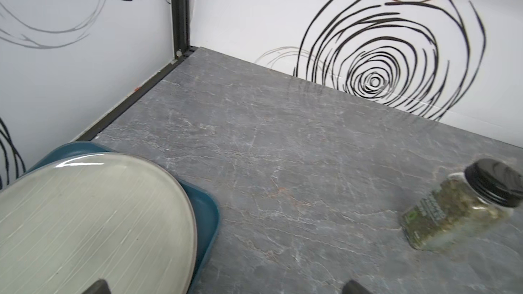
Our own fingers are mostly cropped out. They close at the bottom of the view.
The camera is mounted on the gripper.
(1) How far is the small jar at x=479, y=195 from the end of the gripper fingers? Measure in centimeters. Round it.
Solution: roughly 25 cm
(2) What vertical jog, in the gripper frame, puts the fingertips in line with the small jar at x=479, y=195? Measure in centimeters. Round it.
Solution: down 4 cm
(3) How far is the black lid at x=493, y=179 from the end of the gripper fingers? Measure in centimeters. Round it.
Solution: roughly 25 cm
